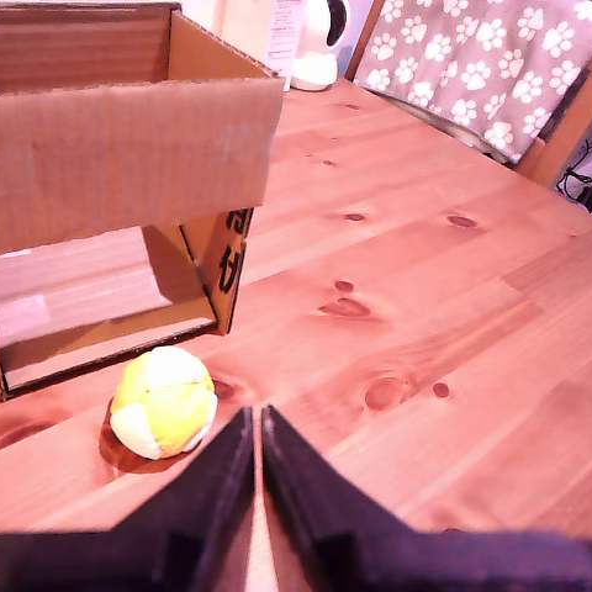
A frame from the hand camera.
Prompt: How far from the camera would you say the tower @ column 101, row 172 is? A rough figure will do.
Response: 24 centimeters.

Prompt: i wonder if the footbag @ column 164, row 400 is wider than 10 centimeters
True or false?
Response: False.

Prompt: How much distance lies between the footbag @ column 164, row 400 and the tower @ column 101, row 172, point to point? A rough figure will do.
Response: 11 centimeters.

Prompt: What distance is the footbag @ column 164, row 400 from the camera at? A rough figure will do.
Response: 27 centimeters.

